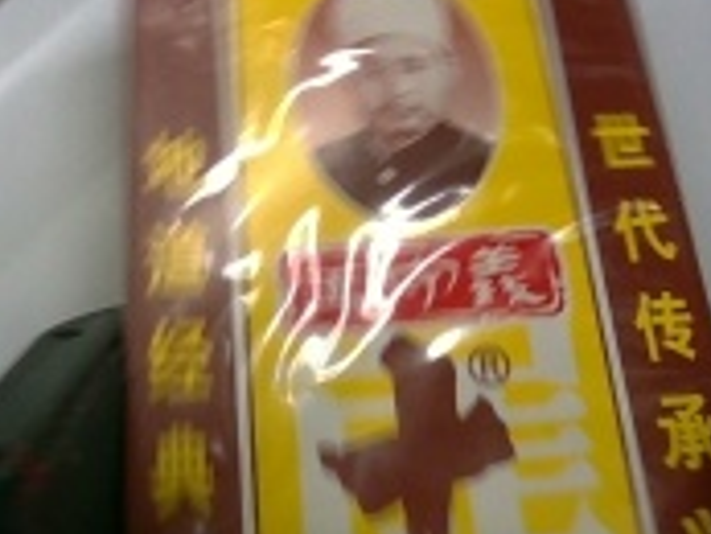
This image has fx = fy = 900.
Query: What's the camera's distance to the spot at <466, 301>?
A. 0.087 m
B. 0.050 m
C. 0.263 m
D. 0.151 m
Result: A. 0.087 m
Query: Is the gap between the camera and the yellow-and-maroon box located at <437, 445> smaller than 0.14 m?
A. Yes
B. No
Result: A. Yes
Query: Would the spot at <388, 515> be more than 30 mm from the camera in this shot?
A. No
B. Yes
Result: B. Yes
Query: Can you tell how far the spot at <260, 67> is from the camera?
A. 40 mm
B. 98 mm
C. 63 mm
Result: B. 98 mm
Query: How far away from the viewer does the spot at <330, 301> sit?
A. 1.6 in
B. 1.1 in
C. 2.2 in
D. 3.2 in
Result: D. 3.2 in
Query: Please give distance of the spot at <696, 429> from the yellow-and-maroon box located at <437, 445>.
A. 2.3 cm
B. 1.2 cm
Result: A. 2.3 cm
